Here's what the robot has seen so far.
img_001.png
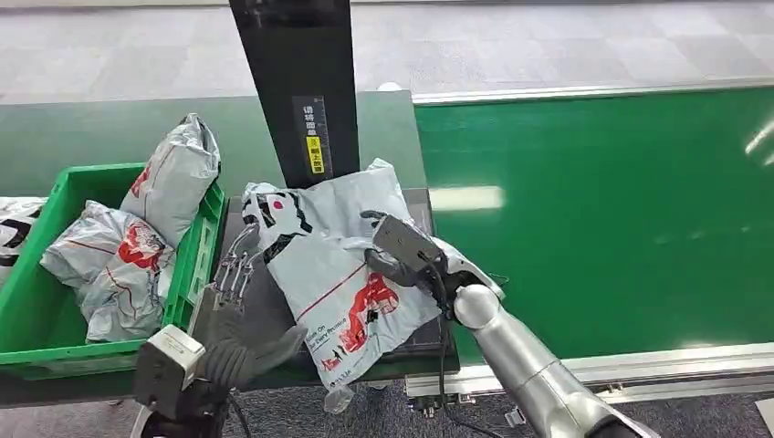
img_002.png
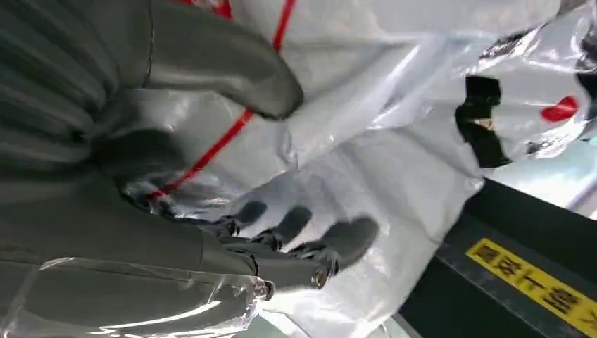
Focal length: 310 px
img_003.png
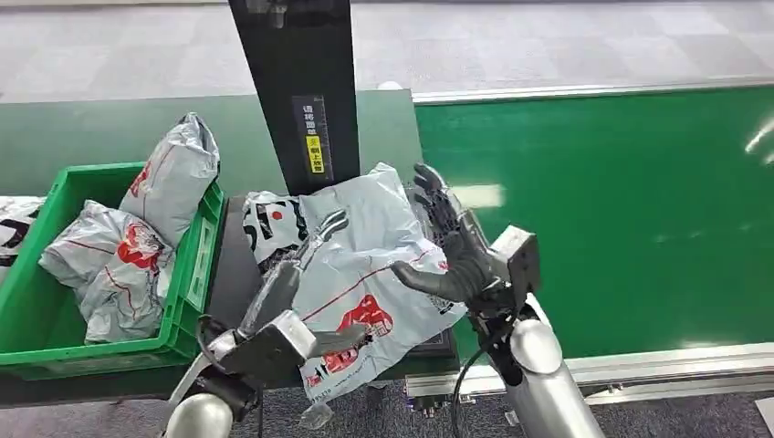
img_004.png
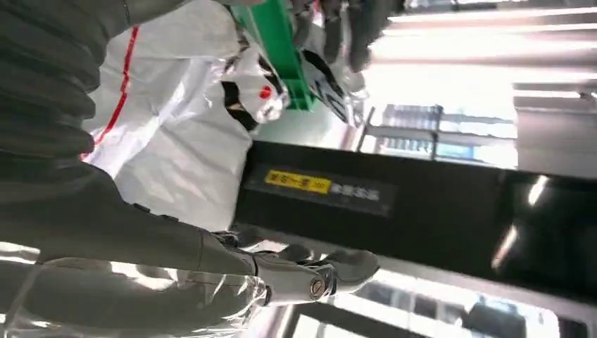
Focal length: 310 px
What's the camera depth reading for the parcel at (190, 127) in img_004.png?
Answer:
16.3 inches.
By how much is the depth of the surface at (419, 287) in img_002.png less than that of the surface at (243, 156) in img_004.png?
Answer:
9.6 inches.
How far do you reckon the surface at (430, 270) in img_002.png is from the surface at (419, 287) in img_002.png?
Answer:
0.6 inches.
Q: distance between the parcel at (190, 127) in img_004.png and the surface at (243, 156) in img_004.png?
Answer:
3.3 inches.
